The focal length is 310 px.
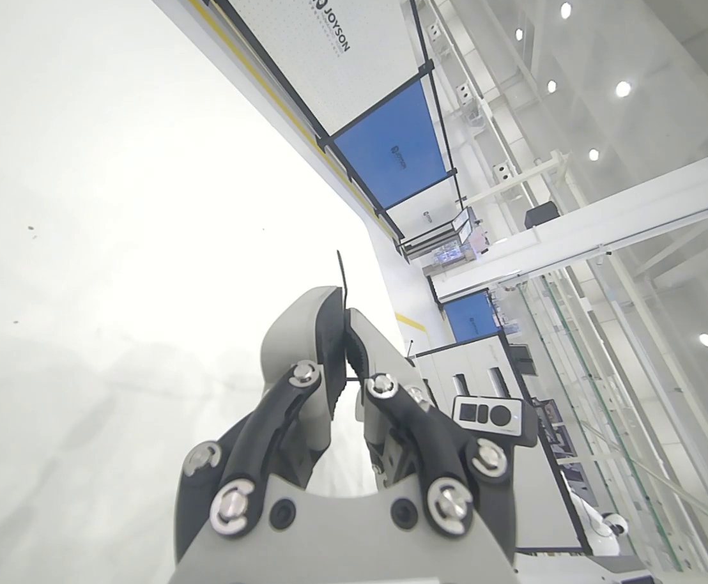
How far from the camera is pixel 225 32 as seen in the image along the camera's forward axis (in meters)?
1.722

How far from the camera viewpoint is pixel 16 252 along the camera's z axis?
13.1 cm

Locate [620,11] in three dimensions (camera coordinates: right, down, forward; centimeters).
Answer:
(289.8, -306.5, 326.4)

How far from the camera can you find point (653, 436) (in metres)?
4.029

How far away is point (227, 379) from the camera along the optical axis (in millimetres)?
210

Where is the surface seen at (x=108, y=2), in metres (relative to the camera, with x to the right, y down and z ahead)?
(-0.209, -0.246, 0.244)

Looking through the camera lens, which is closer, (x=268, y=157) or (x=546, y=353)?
(x=268, y=157)

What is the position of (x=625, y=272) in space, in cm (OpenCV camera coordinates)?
(364.1, -26.2, 398.4)

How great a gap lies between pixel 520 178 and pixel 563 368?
2.941 m

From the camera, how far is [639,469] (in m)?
4.102

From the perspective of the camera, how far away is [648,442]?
13.052 feet

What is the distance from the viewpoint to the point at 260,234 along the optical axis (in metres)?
0.321

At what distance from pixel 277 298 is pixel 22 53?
0.235 m

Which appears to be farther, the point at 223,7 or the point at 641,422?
the point at 641,422

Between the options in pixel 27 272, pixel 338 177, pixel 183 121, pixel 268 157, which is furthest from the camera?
pixel 338 177

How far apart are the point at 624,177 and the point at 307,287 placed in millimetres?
5040

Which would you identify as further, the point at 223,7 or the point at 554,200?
the point at 554,200

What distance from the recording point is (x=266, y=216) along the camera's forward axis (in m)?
0.346

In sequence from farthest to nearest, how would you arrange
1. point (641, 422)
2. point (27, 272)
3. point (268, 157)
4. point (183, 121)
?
1. point (641, 422)
2. point (268, 157)
3. point (183, 121)
4. point (27, 272)

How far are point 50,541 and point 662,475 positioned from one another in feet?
20.762

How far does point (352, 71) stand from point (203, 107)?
225.0 centimetres

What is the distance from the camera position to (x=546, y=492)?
0.829 meters

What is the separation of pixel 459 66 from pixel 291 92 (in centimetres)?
375.5
